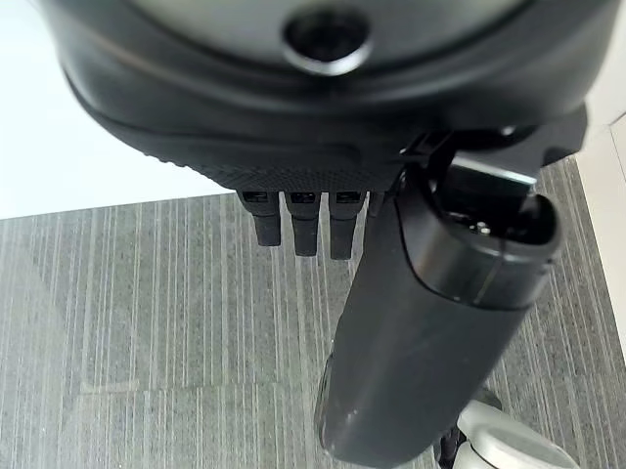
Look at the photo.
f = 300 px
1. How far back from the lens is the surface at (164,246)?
62.3 cm
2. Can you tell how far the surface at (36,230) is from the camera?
65.3 cm
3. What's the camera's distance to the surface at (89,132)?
49.3 cm
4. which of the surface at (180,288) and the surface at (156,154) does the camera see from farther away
The surface at (180,288)
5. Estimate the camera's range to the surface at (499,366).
55.4 cm
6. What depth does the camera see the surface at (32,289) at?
62.8 cm
